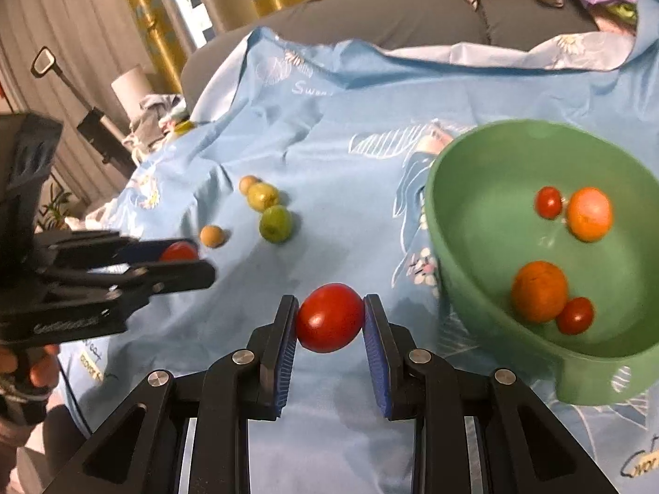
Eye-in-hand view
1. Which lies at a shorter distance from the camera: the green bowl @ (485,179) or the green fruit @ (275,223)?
green bowl
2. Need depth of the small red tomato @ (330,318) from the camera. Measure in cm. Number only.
10.3
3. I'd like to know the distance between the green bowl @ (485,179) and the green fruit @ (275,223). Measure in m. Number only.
0.193
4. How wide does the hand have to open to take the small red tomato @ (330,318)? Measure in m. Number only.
0.030
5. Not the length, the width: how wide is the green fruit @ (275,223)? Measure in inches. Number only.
1.3
